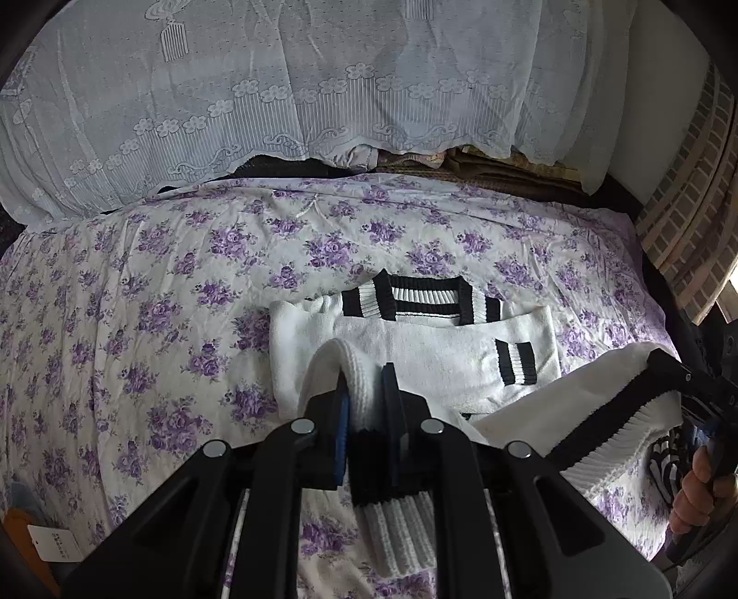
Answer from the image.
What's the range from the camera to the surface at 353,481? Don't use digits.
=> nine centimetres
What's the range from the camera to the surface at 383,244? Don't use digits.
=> forty-four centimetres
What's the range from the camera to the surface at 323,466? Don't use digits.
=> seven centimetres
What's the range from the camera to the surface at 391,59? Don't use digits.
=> thirty-seven centimetres
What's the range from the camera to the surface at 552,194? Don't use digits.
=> sixty centimetres
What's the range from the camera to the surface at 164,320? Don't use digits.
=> thirty-one centimetres
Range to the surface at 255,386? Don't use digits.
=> twenty-nine centimetres
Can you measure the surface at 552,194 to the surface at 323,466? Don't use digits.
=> eighty-one centimetres
